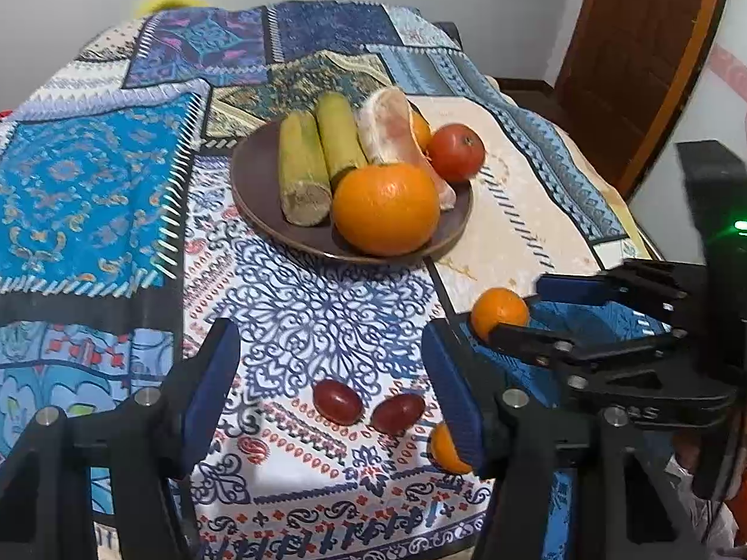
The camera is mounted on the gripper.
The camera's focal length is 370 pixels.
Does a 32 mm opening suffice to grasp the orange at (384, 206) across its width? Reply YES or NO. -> NO.
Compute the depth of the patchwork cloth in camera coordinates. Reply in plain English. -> The distance from the camera to the patchwork cloth is 224 mm.
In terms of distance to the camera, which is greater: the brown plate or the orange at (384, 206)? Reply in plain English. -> Looking at the brown plate and the orange at (384, 206), the one further back is the brown plate.
